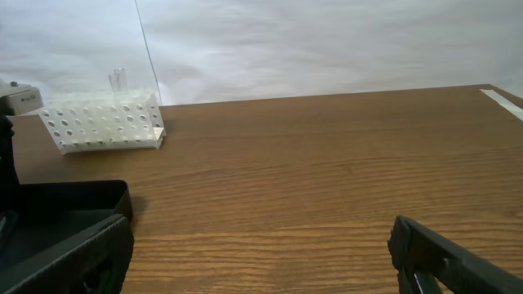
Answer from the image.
Question: Is the translucent white perforated plastic rack at pixel column 100, row 122 inside 23 inches of the manipulator's finger tips? Return a boolean.
Answer: True

